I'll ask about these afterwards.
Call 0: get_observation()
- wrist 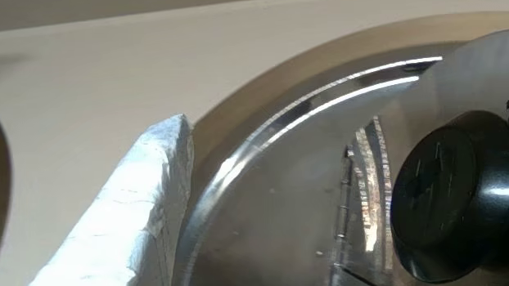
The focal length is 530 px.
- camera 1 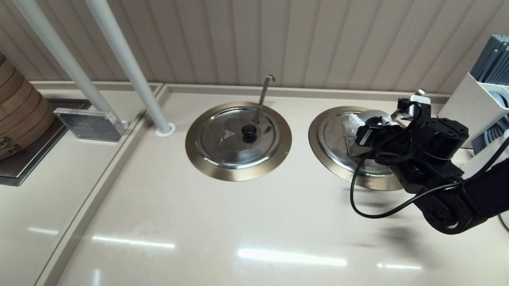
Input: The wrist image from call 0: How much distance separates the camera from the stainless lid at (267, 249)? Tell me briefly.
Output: Estimated at 19.7 cm.
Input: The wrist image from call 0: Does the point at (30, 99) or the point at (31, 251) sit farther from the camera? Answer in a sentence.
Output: That's the point at (30, 99).
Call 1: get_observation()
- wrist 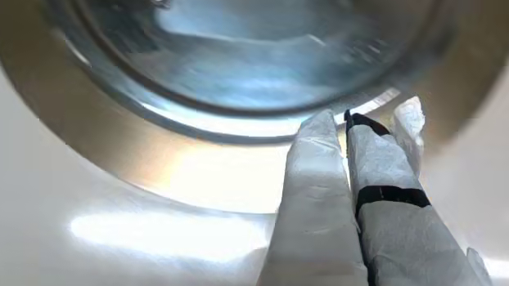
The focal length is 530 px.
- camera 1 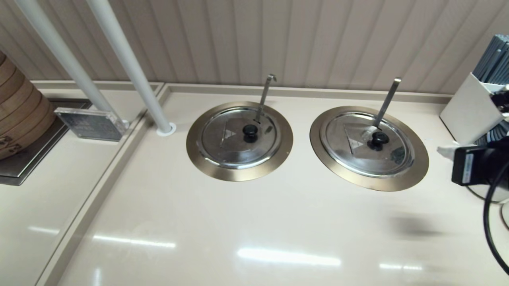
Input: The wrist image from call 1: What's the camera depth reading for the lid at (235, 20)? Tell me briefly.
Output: Close to 28.8 cm.
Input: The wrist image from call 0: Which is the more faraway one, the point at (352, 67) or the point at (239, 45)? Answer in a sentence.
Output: My answer is the point at (239, 45).
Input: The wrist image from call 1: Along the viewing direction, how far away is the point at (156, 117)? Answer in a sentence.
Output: I'd say 27.8 cm.
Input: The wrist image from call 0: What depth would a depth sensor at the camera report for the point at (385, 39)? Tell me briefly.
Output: Around 24.0 cm.
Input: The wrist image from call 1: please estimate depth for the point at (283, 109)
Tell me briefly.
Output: Estimated at 27.8 cm.
